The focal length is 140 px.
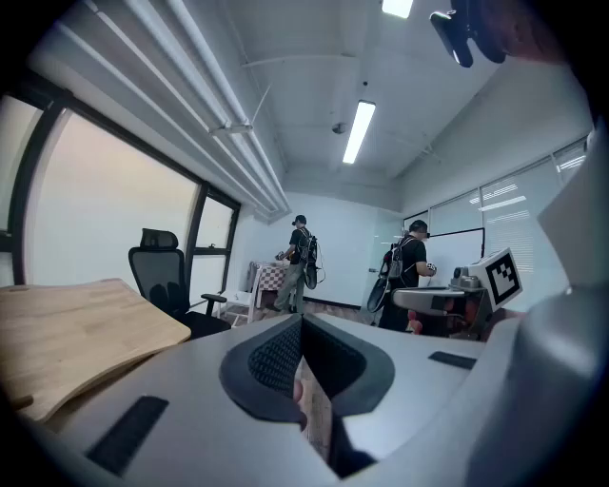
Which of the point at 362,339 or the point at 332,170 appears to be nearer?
the point at 362,339

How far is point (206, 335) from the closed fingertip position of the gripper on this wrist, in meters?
1.109

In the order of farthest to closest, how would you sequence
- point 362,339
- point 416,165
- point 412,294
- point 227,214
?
1. point 416,165
2. point 227,214
3. point 412,294
4. point 362,339

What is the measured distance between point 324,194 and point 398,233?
202.7 cm

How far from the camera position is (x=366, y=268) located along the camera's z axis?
3.086 metres

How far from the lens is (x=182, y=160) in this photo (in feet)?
3.182

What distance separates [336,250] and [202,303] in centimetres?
274.6

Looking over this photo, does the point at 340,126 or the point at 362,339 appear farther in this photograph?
the point at 340,126

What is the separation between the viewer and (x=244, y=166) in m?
1.455

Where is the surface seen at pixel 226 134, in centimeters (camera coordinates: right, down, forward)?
(-59.3, -88.6, 91.8)

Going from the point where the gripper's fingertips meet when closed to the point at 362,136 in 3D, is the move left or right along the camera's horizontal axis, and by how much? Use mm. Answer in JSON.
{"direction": "right", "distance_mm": 857}

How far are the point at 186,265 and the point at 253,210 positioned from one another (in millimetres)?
1431

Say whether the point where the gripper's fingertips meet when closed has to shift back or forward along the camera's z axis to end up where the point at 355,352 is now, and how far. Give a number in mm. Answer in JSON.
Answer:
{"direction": "back", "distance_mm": 54}

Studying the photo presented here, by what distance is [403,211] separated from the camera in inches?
120.61

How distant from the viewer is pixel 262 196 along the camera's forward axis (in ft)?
8.123

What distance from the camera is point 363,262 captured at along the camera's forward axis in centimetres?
310.1

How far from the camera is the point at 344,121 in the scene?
5.566 ft

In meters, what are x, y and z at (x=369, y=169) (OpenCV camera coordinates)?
(1.672, -1.808, 3.062)

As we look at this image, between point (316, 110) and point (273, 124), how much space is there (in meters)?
0.827

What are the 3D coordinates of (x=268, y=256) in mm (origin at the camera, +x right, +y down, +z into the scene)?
(-730, 280, 3252)

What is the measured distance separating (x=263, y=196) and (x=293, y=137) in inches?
51.64

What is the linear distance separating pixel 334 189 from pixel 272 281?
2.477 m

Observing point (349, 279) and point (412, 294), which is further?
point (349, 279)

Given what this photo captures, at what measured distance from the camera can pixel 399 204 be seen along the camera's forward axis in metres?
3.115

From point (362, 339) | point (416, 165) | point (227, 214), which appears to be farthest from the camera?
point (416, 165)

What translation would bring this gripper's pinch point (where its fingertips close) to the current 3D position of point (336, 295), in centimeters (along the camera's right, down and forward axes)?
(80.7, 111.5, 301.2)

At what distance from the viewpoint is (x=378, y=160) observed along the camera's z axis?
2626 mm
